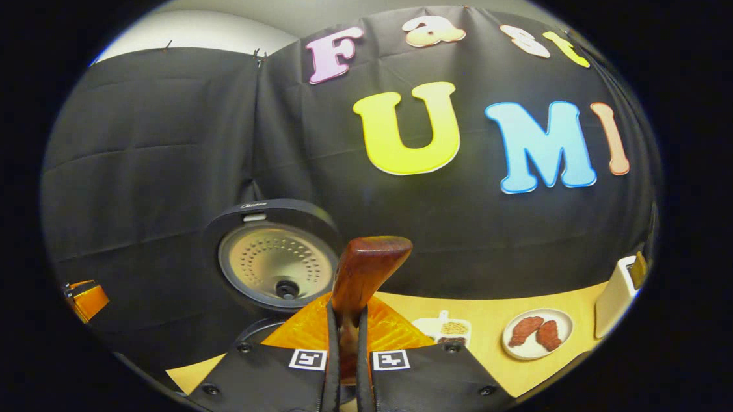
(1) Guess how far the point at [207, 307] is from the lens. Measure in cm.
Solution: The point at [207, 307] sits about 57.0 cm away.
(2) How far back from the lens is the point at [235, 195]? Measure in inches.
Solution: It's about 31.0 in away.
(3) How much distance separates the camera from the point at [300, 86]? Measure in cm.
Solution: Somewhere near 77.3 cm.
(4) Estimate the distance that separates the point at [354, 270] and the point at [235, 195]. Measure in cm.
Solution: roughly 90.7 cm
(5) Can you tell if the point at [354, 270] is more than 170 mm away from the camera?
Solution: No.
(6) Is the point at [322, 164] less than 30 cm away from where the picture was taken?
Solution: No.
